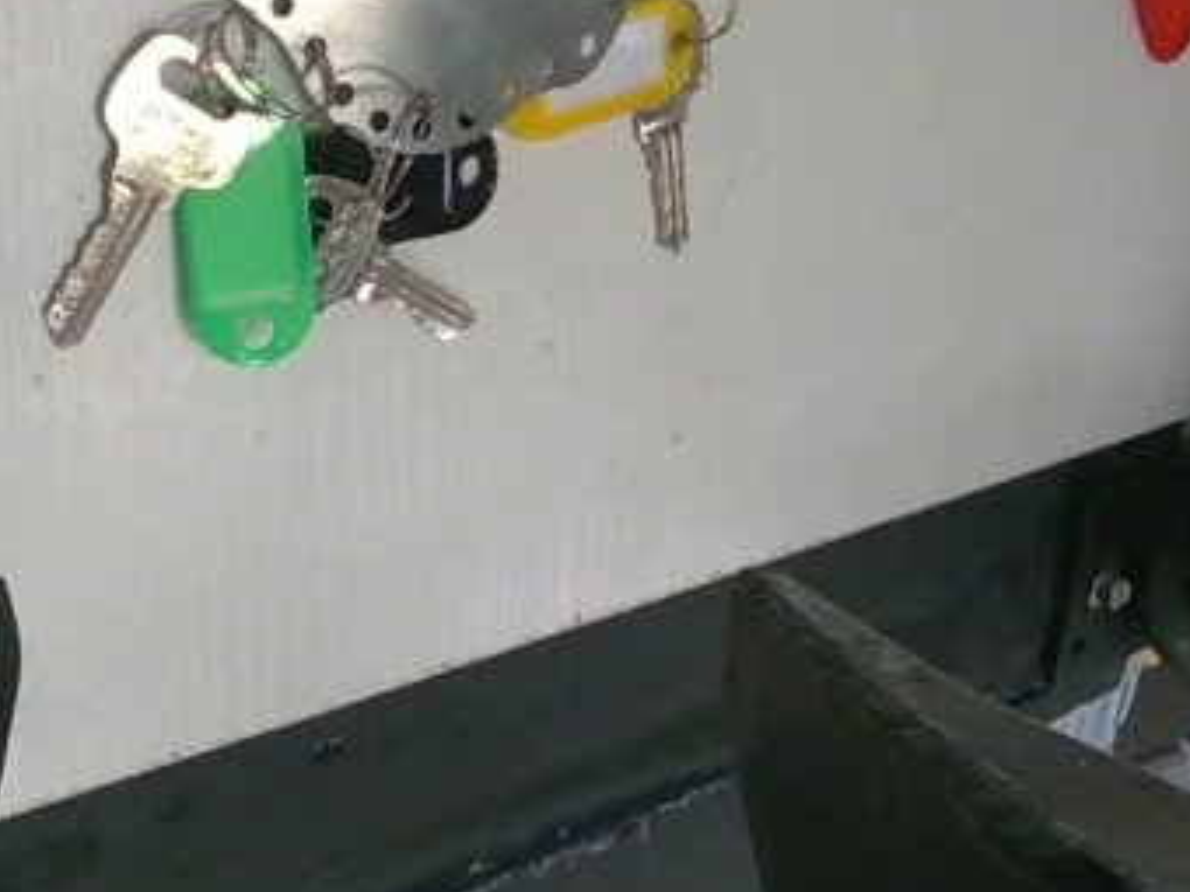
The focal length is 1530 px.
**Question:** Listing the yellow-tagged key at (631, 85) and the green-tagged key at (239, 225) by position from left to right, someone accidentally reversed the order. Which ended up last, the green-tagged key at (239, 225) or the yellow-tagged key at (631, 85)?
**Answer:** The green-tagged key

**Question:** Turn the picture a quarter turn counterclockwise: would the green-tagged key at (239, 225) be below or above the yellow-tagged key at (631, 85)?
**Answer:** Below

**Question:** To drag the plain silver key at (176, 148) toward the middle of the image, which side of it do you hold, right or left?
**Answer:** Right

